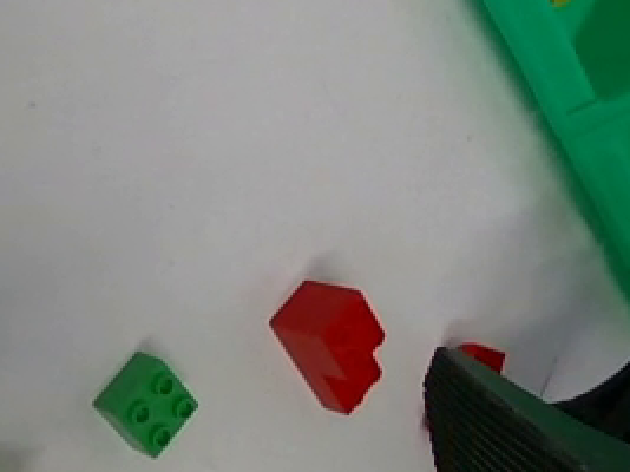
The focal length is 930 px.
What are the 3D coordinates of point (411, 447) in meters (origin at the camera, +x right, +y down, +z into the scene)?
(0.054, 0.121, 0.539)

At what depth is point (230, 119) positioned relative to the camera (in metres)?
0.425

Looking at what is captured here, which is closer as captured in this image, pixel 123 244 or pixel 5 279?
pixel 5 279

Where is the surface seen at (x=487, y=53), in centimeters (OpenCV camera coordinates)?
(9.8, -10.6, 55.3)

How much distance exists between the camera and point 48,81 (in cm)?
36.0

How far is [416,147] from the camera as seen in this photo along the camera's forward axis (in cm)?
51.6

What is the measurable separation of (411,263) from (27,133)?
0.797 ft

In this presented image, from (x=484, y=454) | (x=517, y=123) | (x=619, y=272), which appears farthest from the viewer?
(x=619, y=272)

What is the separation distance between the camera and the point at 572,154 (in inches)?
22.66

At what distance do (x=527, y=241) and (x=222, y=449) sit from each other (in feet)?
0.834

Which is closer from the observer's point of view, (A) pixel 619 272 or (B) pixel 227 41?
(B) pixel 227 41

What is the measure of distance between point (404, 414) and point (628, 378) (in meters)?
0.121

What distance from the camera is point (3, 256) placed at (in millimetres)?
353

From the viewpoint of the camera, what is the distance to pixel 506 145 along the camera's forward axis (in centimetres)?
57.2

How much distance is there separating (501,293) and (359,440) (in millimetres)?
140

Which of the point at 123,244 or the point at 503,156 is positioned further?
the point at 503,156

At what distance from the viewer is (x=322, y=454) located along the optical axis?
488 mm

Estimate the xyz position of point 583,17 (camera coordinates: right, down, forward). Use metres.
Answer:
(0.168, -0.138, 0.611)

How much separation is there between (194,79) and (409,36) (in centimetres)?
14.5

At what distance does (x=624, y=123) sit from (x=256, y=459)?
0.289 m

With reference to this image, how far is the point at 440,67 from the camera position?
0.524 meters

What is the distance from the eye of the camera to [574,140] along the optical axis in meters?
0.569

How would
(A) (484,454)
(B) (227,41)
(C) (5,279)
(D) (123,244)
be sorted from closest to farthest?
(A) (484,454) → (C) (5,279) → (D) (123,244) → (B) (227,41)
